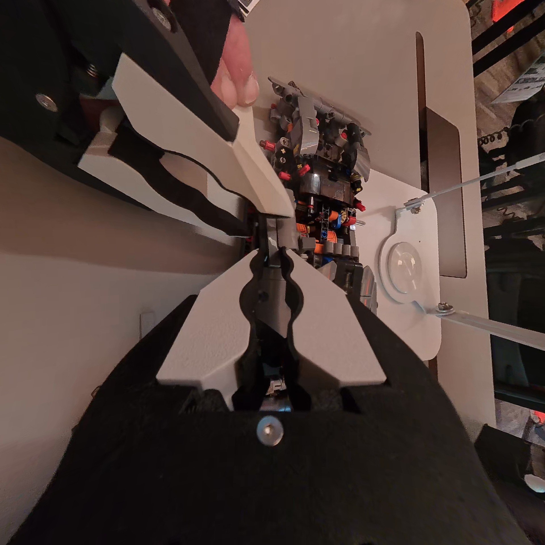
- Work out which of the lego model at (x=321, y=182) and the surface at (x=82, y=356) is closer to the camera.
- The surface at (x=82, y=356).
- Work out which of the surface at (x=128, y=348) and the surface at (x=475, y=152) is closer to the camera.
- The surface at (x=128, y=348).
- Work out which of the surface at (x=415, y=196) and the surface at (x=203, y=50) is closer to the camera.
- The surface at (x=203, y=50).
